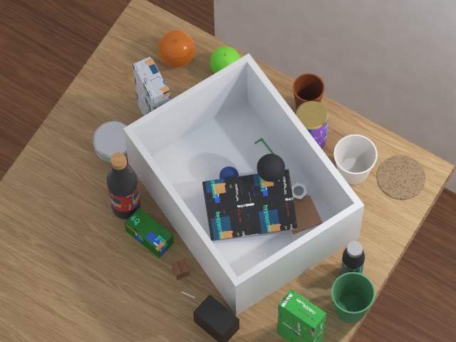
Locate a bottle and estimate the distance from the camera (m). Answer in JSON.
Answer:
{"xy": [122, 187], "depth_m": 3.412}

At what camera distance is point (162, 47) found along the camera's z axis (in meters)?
3.64

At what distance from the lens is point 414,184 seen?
3569 mm

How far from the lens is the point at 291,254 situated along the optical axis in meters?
3.35

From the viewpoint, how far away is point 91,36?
185.18 inches

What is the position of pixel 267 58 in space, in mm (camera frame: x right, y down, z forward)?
(101, -288, 4460)

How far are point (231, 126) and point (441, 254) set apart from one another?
1.02 meters

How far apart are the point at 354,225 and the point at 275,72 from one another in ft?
1.39

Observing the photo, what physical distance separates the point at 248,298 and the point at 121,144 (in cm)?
43.1

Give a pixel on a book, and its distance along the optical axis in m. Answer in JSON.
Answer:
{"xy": [249, 206], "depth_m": 3.502}

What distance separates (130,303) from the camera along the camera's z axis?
11.399 feet

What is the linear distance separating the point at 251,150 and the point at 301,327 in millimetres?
458

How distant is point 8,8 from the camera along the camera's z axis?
15.557ft

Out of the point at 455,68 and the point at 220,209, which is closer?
the point at 220,209

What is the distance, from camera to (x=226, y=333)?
3385mm

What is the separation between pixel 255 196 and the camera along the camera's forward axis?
3.50m

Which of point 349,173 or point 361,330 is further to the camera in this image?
point 361,330

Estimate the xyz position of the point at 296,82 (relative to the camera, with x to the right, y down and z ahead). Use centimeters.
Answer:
(14.1, -18.2, 356.6)

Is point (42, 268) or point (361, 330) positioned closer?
point (42, 268)
